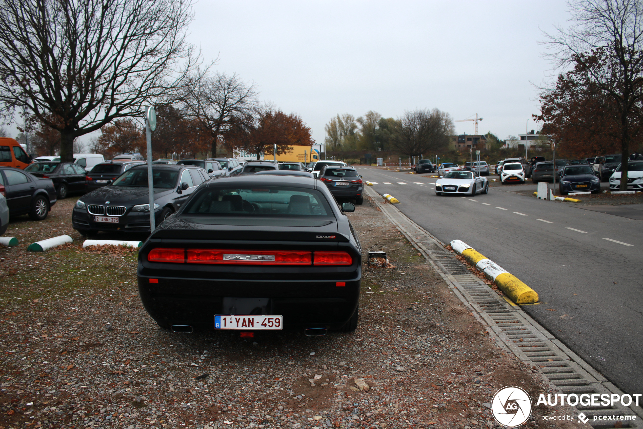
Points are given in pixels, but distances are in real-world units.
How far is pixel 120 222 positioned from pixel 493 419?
754cm

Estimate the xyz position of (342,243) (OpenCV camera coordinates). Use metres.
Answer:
(0.16, 0.23, 3.38)

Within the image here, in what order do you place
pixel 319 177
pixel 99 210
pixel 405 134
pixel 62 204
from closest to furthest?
pixel 99 210 < pixel 62 204 < pixel 319 177 < pixel 405 134

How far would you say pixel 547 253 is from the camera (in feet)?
26.7

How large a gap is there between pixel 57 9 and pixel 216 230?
23637 mm

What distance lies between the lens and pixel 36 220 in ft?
37.6

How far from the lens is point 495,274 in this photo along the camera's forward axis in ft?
20.2

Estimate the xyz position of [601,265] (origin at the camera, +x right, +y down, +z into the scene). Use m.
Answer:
(4.69, 0.85, 7.12)

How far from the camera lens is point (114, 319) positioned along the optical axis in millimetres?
4449

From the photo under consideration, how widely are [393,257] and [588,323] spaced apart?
371 centimetres

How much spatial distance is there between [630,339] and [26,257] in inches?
325

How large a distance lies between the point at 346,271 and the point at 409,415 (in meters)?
1.10

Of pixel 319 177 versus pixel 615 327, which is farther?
pixel 319 177

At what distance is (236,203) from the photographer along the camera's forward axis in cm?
416

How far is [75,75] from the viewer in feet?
71.3

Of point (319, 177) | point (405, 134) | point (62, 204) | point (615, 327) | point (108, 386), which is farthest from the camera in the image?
point (405, 134)

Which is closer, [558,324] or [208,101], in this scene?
[558,324]

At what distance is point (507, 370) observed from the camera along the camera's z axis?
137 inches

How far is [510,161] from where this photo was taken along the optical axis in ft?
120

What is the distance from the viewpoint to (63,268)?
6285mm

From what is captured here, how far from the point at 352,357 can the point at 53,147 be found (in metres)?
70.9

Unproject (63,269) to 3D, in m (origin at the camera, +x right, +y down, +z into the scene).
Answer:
(-3.79, 0.80, 6.24)

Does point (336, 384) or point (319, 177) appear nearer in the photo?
point (336, 384)
